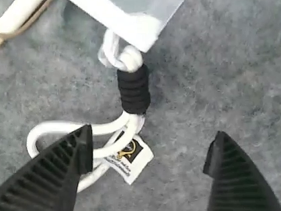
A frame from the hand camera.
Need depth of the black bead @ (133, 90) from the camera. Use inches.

About 6.2 in

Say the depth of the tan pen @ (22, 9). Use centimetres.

About 15.4 cm

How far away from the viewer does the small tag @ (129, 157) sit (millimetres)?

About 185 mm

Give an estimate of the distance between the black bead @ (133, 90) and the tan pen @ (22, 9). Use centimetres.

About 7.3 cm

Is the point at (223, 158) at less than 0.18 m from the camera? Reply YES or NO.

YES

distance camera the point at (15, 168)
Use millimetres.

About 189 mm

